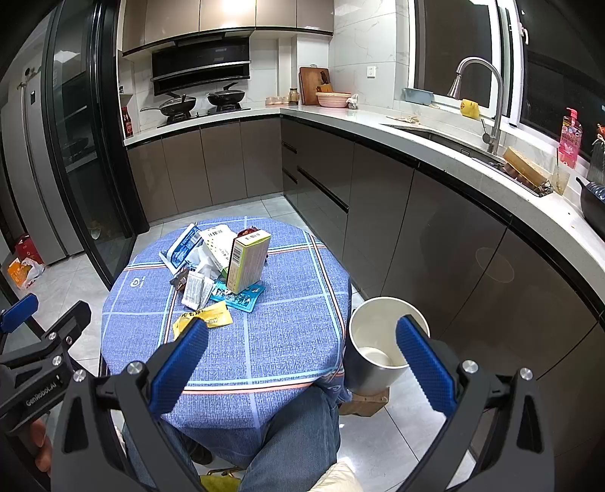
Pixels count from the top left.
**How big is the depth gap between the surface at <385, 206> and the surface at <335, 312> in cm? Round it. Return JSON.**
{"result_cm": 39}

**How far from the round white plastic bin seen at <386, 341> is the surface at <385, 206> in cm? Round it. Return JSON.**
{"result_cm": 47}

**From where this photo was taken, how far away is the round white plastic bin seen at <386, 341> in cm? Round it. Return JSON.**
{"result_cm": 63}

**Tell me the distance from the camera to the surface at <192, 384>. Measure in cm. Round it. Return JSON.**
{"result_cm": 29}

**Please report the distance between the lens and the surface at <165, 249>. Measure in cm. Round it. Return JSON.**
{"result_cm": 51}

